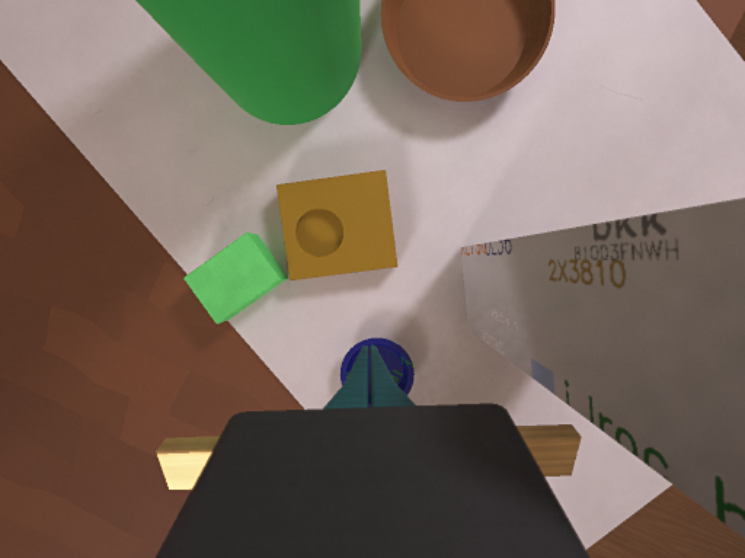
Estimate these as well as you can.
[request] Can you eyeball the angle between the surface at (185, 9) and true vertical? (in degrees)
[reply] 1
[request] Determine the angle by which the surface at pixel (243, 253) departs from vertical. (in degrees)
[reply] 90
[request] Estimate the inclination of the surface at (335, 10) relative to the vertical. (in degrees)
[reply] 1
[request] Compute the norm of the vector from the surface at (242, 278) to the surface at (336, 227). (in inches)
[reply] 3
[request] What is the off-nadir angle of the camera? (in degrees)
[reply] 3
